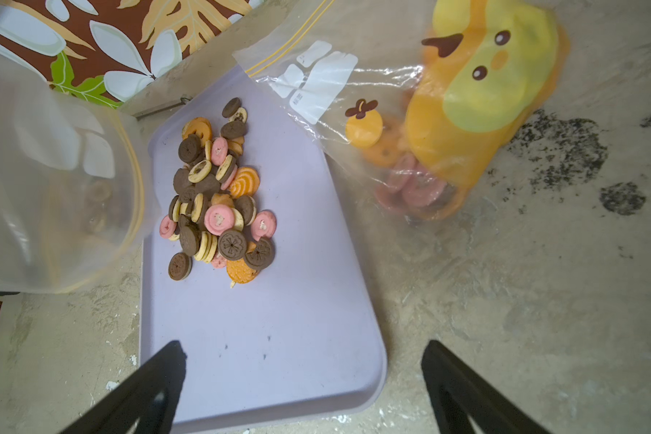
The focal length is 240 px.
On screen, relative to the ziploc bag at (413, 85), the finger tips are lower.
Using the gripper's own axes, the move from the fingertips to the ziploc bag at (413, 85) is 7.3 centimetres to the right, 8.8 centimetres up and 12.1 centimetres forward.
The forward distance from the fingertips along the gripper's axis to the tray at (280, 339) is 8.5 centimetres.
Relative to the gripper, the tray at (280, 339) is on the left.
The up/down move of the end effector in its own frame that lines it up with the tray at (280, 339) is 9.9 centimetres down.
